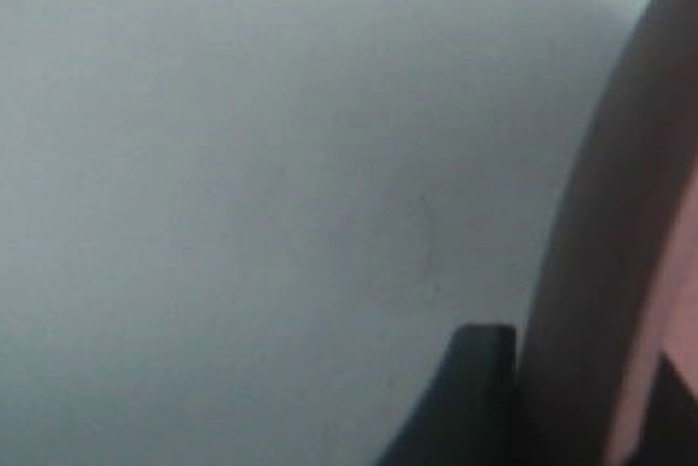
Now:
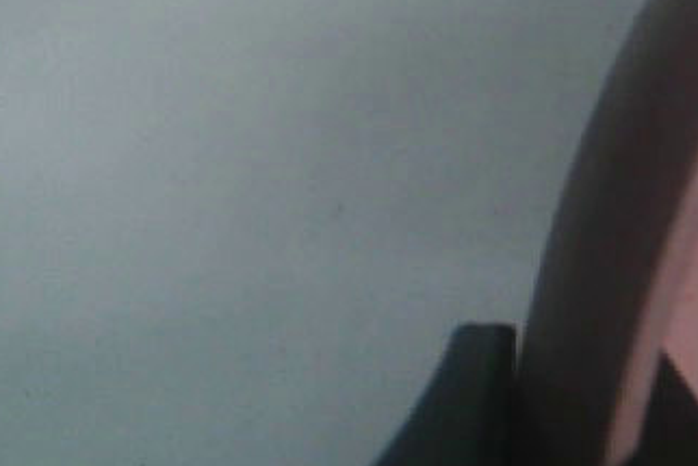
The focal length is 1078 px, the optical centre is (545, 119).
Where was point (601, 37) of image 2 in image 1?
[366, 422]
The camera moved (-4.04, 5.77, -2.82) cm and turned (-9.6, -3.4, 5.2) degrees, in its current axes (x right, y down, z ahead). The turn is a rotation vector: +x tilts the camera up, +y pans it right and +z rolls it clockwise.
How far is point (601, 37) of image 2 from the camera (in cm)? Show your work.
In image 1: (366, 422)
Lens distortion: small
Without the rotation = (366, 422) rotated by (9.6, 3.4, -5.2) degrees = (455, 244)
Shift in y = 244 - 37 = 207 px
Pixels from centre = 244 - 119 = 125 px
Depth = (focal length * move down - pixels from centre * move ahead) / shift = (1078 * 5.77 - 125 * (-2.82)) / 207 = (6220.06 - (-352.5)) / 207 = 6572.56 / 207 = 31.8 cm
